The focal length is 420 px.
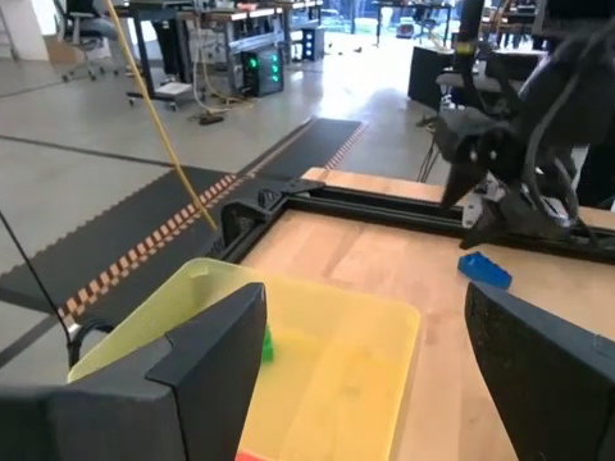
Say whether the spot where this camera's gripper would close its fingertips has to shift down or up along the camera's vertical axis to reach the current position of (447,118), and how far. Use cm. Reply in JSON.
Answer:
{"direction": "up", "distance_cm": 12.7}

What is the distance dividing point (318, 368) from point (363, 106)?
13.764 ft

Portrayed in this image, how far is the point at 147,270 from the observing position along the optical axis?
1953mm

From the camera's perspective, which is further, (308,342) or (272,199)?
(272,199)

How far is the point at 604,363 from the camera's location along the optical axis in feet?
0.200

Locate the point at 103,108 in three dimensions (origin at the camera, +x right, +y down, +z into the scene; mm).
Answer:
(-2068, -1241, 4299)

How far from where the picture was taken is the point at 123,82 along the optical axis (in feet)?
16.761

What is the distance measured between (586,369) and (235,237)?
1.980ft

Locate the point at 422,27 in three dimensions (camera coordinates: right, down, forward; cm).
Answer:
(150.3, -265.5, 535.2)

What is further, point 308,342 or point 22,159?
point 22,159

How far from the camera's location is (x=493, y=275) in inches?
20.15

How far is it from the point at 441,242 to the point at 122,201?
7.793ft

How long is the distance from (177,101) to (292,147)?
1.811m

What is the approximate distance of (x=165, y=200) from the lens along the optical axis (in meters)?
2.561

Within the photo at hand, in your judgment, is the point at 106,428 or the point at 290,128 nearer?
the point at 106,428

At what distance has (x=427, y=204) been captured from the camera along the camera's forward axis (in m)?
0.667

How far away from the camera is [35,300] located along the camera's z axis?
1791mm

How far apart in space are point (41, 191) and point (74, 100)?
227.1 centimetres

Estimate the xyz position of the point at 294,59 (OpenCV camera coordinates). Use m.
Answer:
(-0.186, -2.452, 5.975)

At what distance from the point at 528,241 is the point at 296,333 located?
0.371 meters

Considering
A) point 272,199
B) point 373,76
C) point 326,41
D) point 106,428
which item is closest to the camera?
point 106,428

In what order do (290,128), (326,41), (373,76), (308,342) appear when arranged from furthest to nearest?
1. (326,41)
2. (373,76)
3. (290,128)
4. (308,342)

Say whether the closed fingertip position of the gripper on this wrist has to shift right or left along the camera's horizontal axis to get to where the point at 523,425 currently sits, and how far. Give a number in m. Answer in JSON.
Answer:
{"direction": "right", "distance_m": 0.027}

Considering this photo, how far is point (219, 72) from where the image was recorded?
5002 millimetres

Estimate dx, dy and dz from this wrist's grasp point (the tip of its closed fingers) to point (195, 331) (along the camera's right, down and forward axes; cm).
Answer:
(-3.6, -0.1, -3.0)

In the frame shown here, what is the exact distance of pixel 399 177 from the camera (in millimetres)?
2832

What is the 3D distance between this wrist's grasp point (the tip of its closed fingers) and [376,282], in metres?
0.427
